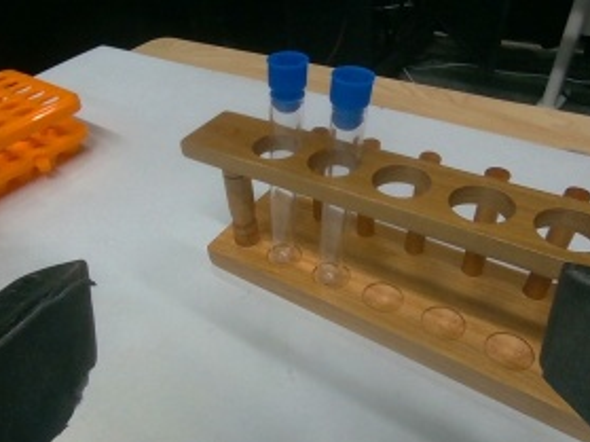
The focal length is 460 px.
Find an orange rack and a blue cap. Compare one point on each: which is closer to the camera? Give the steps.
Orange rack: pixel (13, 132), depth ≈ 33.9 cm
Blue cap: pixel (288, 62), depth ≈ 18.2 cm
Compare the depths: 18.2 < 33.9
Answer: blue cap
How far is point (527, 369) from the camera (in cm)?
19.3
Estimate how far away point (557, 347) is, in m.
0.08
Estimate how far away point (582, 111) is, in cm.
150.7
